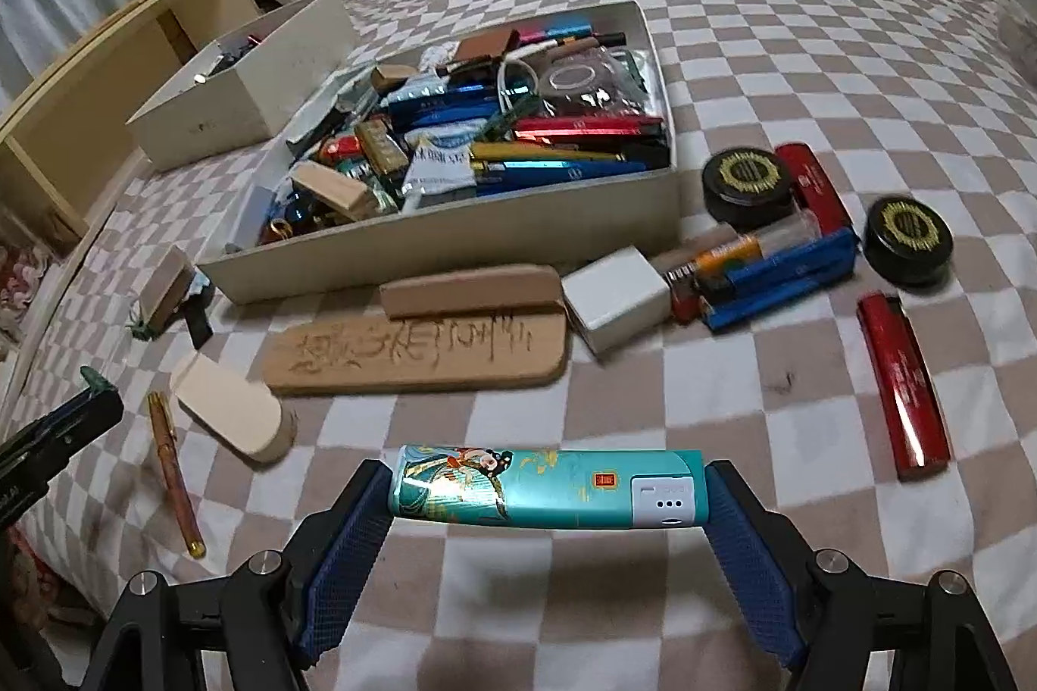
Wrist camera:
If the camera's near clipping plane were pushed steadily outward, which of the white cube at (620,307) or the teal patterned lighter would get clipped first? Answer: the teal patterned lighter
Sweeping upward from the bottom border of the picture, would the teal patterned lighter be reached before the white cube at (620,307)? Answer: yes
